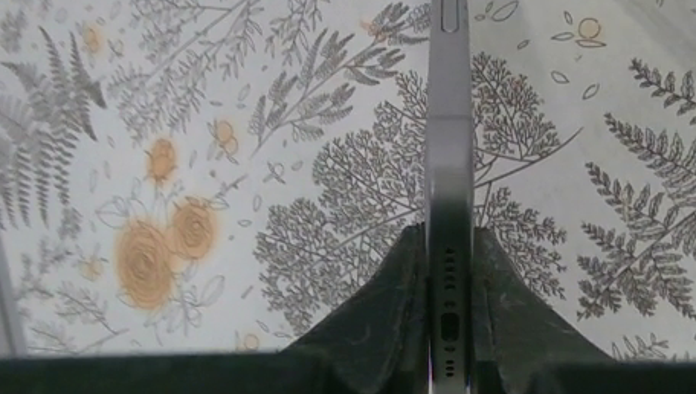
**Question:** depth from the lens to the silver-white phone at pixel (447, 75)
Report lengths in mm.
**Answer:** 111 millimetres.

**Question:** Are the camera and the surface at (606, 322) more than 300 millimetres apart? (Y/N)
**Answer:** N.

